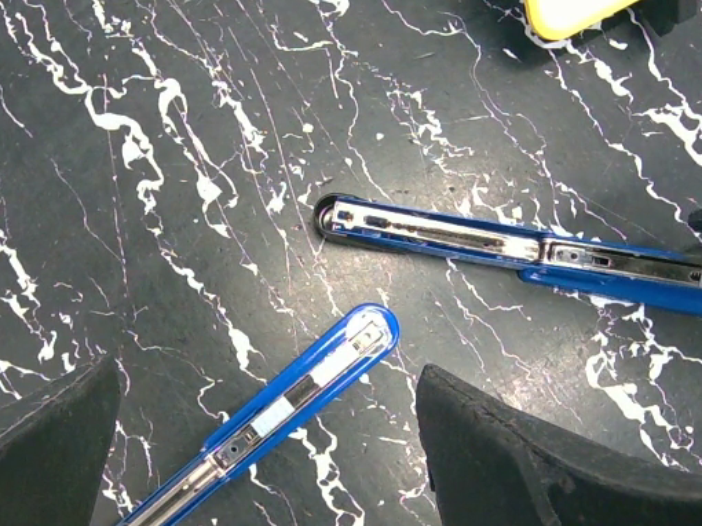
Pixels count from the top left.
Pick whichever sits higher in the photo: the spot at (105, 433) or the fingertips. The fingertips.
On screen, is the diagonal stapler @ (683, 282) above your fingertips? Yes.
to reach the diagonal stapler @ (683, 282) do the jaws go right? Yes.
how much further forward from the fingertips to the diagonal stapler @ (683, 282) 14 centimetres.
